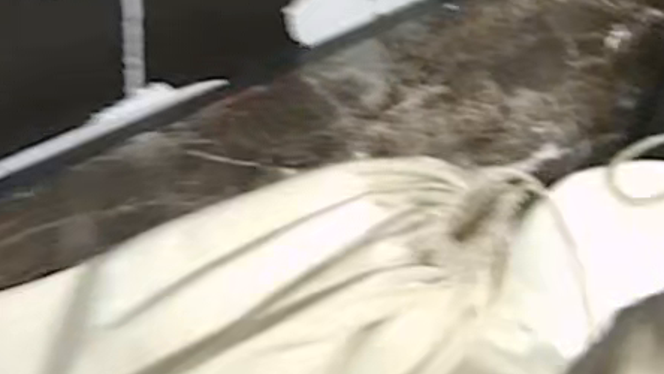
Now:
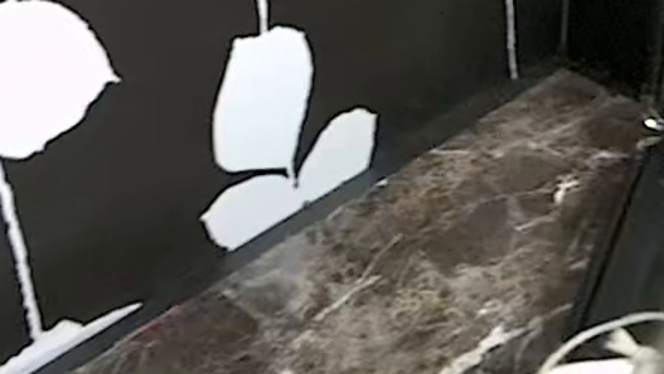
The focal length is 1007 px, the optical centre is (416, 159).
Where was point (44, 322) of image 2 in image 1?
[143, 80]
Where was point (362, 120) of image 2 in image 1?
out of view
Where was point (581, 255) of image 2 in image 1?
[628, 95]
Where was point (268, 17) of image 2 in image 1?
out of view
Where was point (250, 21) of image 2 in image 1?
out of view
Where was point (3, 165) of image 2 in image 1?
out of view
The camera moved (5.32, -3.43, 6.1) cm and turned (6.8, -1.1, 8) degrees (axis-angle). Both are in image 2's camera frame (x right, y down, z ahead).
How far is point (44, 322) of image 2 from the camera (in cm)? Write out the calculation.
In image 1: (143, 80)
Lens distortion: small, but non-square pixels can throw off triangulation
Depth by eye ≈ 56.8 cm
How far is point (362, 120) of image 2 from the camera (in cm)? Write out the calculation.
In image 1: out of view, so can't triangulate
Depth by eye ≈ 69.2 cm
